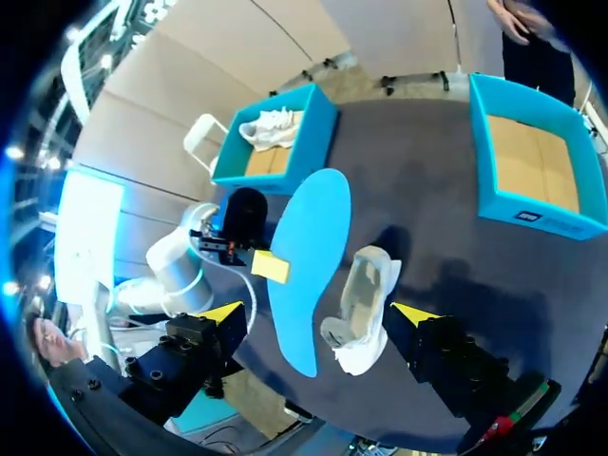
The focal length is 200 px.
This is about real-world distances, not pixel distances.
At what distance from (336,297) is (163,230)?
1.925 metres

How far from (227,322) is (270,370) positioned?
0.609 meters

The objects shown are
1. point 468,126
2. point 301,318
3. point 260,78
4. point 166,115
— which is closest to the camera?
point 301,318

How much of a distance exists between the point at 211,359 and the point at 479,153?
20.13 inches

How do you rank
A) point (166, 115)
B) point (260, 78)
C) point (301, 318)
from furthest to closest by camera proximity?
point (260, 78), point (166, 115), point (301, 318)

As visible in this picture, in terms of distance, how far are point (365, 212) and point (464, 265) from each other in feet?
0.856

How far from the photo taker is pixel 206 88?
1400 mm

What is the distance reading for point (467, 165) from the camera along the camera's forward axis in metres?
0.348

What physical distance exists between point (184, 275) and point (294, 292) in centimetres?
27.7

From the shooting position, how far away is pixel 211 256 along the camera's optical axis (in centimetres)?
32.2

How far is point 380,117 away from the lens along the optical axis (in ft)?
1.582

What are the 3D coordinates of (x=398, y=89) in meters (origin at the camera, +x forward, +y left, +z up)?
(1.271, -0.682, 1.216)

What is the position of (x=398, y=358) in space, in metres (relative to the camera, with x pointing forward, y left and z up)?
(0.360, -0.181, -0.282)

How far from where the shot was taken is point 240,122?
0.650m

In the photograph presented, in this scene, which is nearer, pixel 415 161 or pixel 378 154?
pixel 415 161

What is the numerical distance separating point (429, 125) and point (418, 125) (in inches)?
1.25

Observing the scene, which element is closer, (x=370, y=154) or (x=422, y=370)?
(x=422, y=370)

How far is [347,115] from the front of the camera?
0.539 meters

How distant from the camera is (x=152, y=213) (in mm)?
1408

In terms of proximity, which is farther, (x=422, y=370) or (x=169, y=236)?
(x=169, y=236)

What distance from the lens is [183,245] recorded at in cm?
33.1

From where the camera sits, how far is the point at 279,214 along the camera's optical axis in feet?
1.980

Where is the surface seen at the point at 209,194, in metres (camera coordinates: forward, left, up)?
(1.901, 1.163, 0.421)
